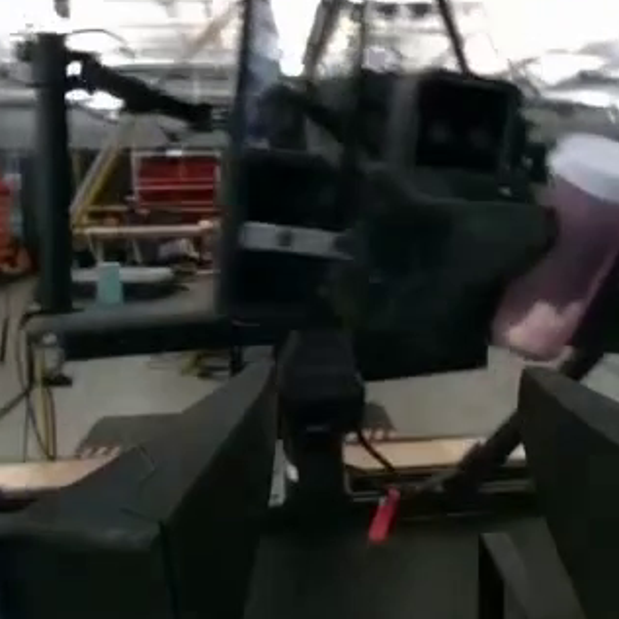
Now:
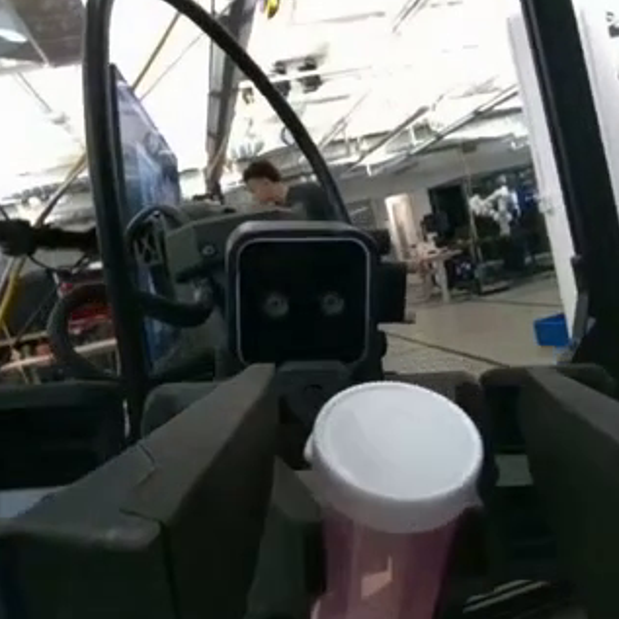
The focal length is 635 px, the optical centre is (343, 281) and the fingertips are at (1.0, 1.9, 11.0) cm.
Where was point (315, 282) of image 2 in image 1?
[469, 120]
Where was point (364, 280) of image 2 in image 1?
[505, 122]
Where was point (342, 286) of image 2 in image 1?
[488, 126]
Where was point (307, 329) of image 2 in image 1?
[459, 154]
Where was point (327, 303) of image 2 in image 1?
[475, 140]
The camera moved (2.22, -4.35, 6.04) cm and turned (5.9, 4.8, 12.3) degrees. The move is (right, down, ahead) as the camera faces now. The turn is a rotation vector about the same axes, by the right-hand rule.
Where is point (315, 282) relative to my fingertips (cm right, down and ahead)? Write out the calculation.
Match in image 1: (469, 120)
Lens distortion: small
Corrected for the turn = (469, 120) rotated by (-5.9, -4.8, -12.3) degrees = (384, 172)
Shift in y = 172 - 282 = -110 px
Pixels from centre = 172 - 281 = -109 px
Depth = (focal length · move down - pixels from centre · move ahead) / shift = (635 · (-4.35) - (-109) · 6.04) / (-110) = (-2762.25 - (-658.36)) / (-110) = -2103.89 / (-110) = 19.1 cm
Right of the camera = (x - centre x) · depth / focal length = (315 - 343) · 19.1 / 635 = -0.8 cm
Down from the camera = (y - centre y) · depth / focal length = (282 - 281) · 19.1 / 635 = 0.0 cm
Offset = (right, down, depth) - fingertips = (-0.8, 0.0, 19.1) - (1.0, 1.9, 11.0) = (-1.8, -1.9, 8.1) cm
Between the fingers? no
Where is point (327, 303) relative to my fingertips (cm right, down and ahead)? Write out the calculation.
Match in image 1: (475, 140)
Lens distortion: small
Corrected for the turn = (475, 140) rotated by (-5.9, -4.8, -12.3) degrees = (394, 190)
Shift in y = 190 - 303 = -113 px
Pixels from centre = 190 - 281 = -91 px
Depth = (focal length · move down - pixels from centre · move ahead) / shift = (635 · (-4.35) - (-91) · 6.04) / (-113) = (-2762.25 - (-549.64)) / (-113) = -2212.61 / (-113) = 19.6 cm
Right of the camera = (x - centre x) · depth / focal length = (327 - 343) · 19.6 / 635 = -0.5 cm
Down from the camera = (y - centre y) · depth / focal length = (303 - 281) · 19.6 / 635 = 0.7 cm
Offset = (right, down, depth) - fingertips = (-0.5, 0.7, 19.6) - (1.0, 1.9, 11.0) = (-1.5, -1.2, 8.6) cm
Between the fingers? no
